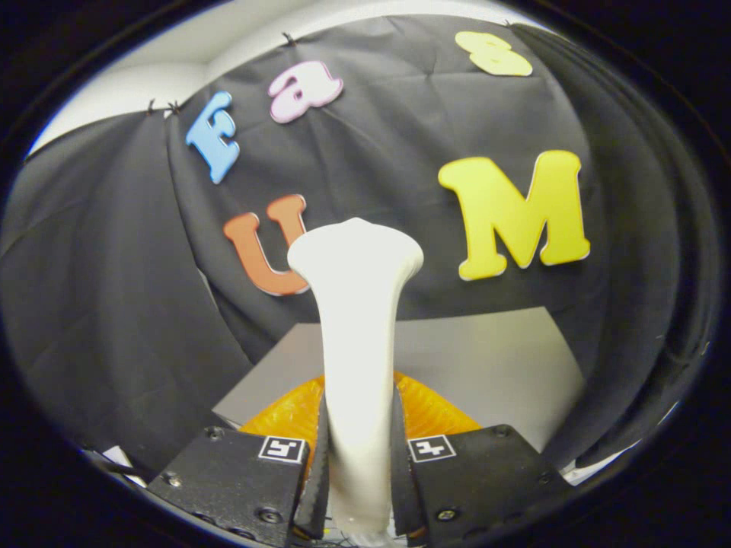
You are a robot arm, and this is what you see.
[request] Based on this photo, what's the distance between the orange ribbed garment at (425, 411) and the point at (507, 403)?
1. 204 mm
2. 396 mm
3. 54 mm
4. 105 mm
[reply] 1
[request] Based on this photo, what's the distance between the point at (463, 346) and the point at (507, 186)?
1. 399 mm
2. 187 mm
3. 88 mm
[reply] 1
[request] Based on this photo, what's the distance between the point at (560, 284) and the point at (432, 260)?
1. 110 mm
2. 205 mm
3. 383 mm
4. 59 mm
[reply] 3
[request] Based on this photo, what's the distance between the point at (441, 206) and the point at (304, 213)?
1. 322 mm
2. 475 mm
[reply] 1
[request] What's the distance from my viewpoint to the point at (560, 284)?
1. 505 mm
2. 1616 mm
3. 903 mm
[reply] 1
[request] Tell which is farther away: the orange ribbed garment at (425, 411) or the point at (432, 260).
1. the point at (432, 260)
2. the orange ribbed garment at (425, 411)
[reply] 1
